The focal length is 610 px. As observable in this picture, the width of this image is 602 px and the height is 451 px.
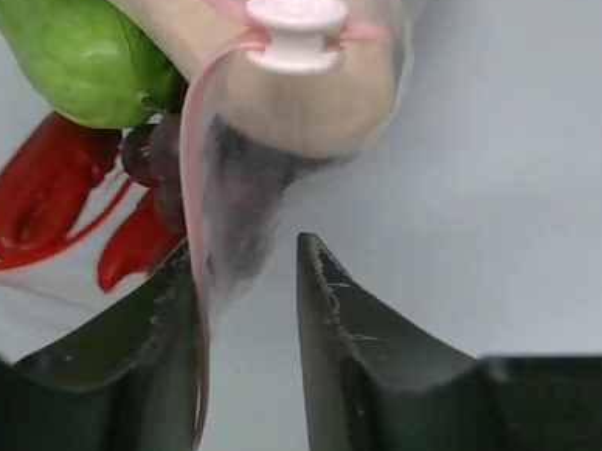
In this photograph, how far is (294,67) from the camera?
0.403 ft

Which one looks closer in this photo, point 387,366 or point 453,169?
point 387,366

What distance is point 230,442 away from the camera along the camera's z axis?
37.3cm

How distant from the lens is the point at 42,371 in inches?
2.78

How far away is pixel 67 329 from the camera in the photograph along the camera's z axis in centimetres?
42.3

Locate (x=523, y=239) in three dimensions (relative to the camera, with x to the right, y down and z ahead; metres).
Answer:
(0.111, 0.006, 0.312)

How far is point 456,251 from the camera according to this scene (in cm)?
32.3

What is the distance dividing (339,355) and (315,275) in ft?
0.121

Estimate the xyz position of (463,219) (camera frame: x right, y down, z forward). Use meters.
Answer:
(0.084, -0.004, 0.322)

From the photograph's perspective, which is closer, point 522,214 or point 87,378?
point 87,378

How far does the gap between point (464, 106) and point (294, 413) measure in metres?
0.196

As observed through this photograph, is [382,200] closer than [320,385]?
No

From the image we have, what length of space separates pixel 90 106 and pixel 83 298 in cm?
26.7

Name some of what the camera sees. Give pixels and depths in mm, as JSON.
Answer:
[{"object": "white slider", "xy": [297, 31], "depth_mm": 122}]

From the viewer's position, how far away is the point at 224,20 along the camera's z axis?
5.28 inches

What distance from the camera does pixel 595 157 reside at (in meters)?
0.300

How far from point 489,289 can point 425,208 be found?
0.170 feet

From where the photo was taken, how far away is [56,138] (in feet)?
0.693
